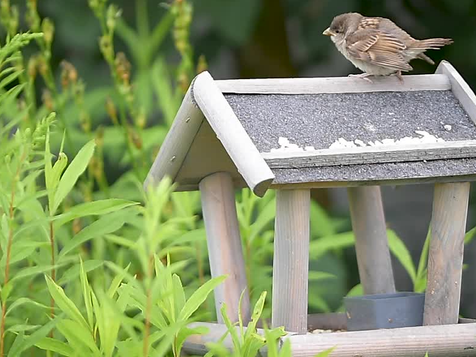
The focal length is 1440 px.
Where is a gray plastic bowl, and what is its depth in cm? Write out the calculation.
Location: (385, 310)
Opposite edges: (347, 314), (422, 307)
Span in pixels = sqrt((422 - 347)**2 + (314 - 307)**2) = 75 px
Actual span ~ 7.9 cm
Depth = focal length * actual span / span in pixels = 1440 * 7.9 / 75 = 151.7 cm
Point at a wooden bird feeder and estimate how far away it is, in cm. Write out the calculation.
Location: (353, 160)
Opposite edges: (166, 135), (462, 229)
Span in pixels = sqrt((462 - 166)**2 + (229 - 135)**2) = 311 px
Actual span ~ 31.9 cm
Depth = focal length * actual span / span in pixels = 1440 * 31.9 / 311 = 147.7 cm
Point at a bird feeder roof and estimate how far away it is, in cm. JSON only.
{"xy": [335, 132], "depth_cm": 145.8}
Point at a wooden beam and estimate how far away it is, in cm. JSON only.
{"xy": [382, 154], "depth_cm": 143.2}
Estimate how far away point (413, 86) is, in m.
1.574
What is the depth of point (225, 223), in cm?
157.2
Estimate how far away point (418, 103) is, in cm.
155.1
